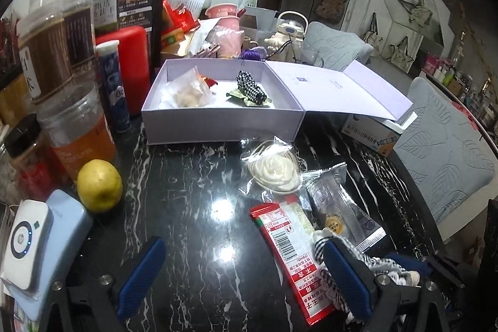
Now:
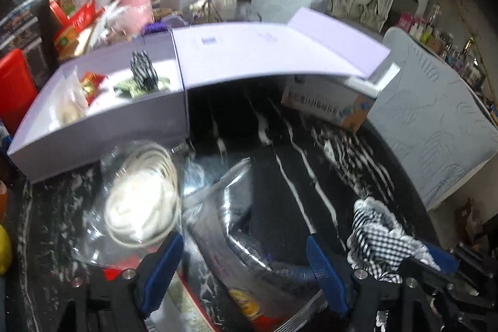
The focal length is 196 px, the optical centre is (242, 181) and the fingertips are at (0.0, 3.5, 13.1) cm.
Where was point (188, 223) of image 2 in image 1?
[307, 187]
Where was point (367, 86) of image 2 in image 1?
[396, 126]
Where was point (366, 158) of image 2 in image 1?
[392, 173]
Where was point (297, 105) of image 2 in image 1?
[352, 134]
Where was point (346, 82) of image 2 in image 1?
[384, 122]
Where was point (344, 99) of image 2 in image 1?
[381, 133]
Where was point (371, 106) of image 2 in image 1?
[397, 139]
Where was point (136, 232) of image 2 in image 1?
[282, 185]
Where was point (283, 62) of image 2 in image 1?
[347, 105]
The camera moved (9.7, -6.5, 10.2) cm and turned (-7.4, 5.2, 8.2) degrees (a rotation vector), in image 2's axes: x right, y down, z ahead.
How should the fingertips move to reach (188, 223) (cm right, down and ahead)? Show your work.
Match in image 1: (307, 187)
Lens distortion: small
Without the rotation = (307, 187) rotated by (7.4, -5.2, -8.2) degrees = (287, 154)
Shift in x = 287 - 188 = 99 px
Pixels from centre = 287 - 242 = 45 px
Depth = (focal length × move right - pixels from centre × move ahead) / shift = (196 × 9.7 - 45 × 10.2) / 99 = (1901.2 - 459) / 99 = 1442.2 / 99 = 14.6 cm
Right of the camera ≈ -4.2 cm
Down from the camera ≈ 3.2 cm
From the fingertips = (right, down, depth) - fingertips = (-4.2, 3.2, 14.6) - (0.0, 3.5, 13.1) = (-4.2, -0.3, 1.5) cm
If I closed now, would that point be between the fingertips? no
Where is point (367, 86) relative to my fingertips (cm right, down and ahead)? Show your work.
Match in image 1: (396, 126)
Lens distortion: too large to triangulate
Estimated depth ≈ 18.2 cm
Right of the camera ≈ 15.3 cm
Down from the camera ≈ -11.6 cm
From the fingertips = (right, down, depth) - fingertips = (15.3, -11.6, 18.2) - (0.0, 3.5, 13.1) = (15.3, -15.1, 5.1) cm
If I closed now, would that point be between the fingertips? no
